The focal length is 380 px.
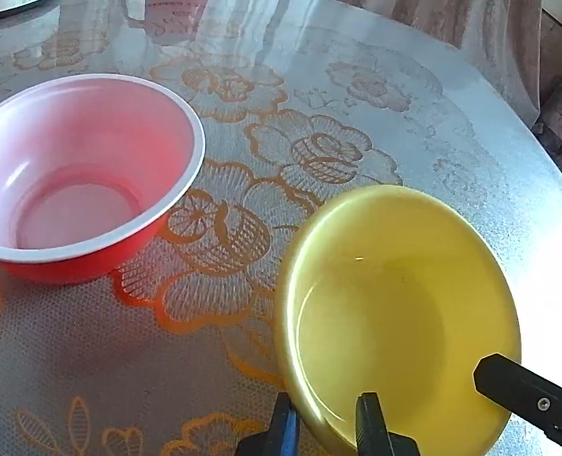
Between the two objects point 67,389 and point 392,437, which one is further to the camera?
point 67,389

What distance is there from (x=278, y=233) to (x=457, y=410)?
129 millimetres

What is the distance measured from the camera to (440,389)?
0.154m

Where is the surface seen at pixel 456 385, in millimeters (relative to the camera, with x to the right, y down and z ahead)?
(80, 70, 151)

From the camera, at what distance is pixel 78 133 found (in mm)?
174

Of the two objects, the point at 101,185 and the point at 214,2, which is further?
the point at 214,2

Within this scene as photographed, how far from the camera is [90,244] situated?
0.116m

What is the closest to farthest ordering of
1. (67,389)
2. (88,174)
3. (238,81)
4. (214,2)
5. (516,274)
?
(67,389) < (88,174) < (516,274) < (238,81) < (214,2)

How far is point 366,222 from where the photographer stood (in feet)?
0.527

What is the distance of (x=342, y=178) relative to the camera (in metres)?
0.259

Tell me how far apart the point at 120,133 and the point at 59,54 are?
0.194m

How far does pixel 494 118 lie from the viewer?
0.467 m

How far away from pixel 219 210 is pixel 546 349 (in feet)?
0.792

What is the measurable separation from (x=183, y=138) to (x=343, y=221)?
0.259 feet

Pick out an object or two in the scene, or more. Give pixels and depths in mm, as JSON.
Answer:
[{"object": "yellow bowl", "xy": [400, 317], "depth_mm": 169}, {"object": "red bowl", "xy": [73, 179], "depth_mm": 186}]

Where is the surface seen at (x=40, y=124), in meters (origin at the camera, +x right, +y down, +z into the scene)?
(-0.119, -0.057, 0.159)

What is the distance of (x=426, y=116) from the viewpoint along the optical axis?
0.373m

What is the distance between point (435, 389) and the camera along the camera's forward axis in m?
0.155
